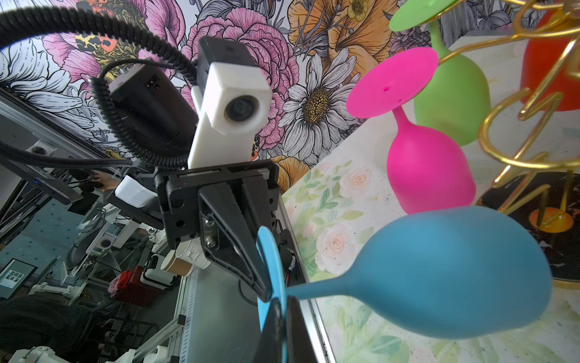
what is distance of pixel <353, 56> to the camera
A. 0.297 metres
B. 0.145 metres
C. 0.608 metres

C

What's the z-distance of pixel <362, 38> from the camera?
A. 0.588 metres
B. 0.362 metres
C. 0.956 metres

A

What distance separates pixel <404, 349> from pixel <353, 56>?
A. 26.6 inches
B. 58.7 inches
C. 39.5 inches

A

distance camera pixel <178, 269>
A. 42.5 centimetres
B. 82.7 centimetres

B

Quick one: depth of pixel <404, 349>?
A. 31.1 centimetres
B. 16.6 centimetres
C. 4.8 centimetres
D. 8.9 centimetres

A

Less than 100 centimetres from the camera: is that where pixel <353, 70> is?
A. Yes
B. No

A

